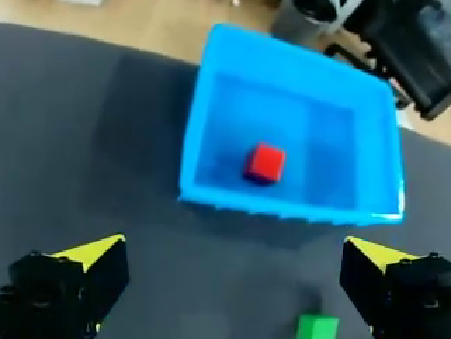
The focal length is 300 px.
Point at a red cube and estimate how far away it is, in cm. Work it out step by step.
Location: (263, 162)
Endpoints: (258, 184), (270, 146)
Apparent size = √((270 - 258)² + (184 - 146)²) = 40 px
Actual size ≈ 3.9 cm
Depth = focal length × actual size / apparent size = 300 × 3.9 / 40 = 29.2 cm
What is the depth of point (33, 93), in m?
0.26
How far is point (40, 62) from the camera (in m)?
0.27
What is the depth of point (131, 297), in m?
0.22
